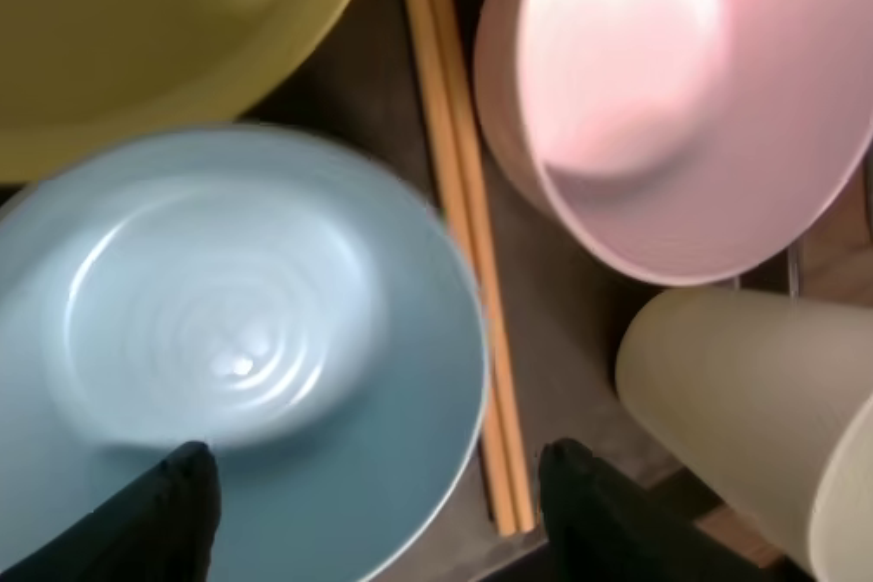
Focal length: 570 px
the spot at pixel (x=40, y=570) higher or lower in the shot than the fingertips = lower
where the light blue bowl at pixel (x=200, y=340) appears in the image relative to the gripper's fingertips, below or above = above
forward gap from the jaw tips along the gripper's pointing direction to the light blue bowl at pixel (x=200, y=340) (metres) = 0.067
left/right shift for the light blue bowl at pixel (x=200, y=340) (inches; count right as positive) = -2.0
